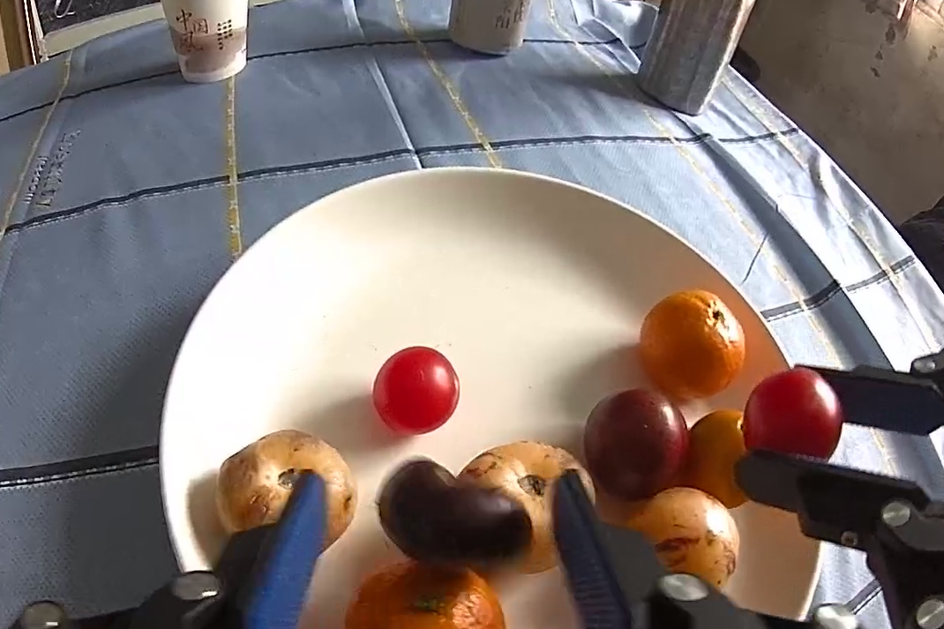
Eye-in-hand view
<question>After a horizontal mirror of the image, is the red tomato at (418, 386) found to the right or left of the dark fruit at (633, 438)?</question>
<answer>right</answer>
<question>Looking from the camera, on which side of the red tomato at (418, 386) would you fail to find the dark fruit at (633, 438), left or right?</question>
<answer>left</answer>
